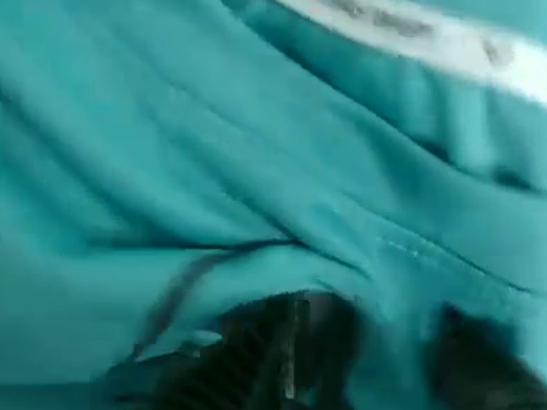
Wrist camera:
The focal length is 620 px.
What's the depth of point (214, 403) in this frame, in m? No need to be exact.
0.10 m
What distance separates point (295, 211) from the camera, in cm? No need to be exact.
12 cm
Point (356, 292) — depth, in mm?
125 mm
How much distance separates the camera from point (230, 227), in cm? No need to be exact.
13 cm
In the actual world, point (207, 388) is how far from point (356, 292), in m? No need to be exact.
0.04 m
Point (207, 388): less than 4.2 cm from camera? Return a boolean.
false
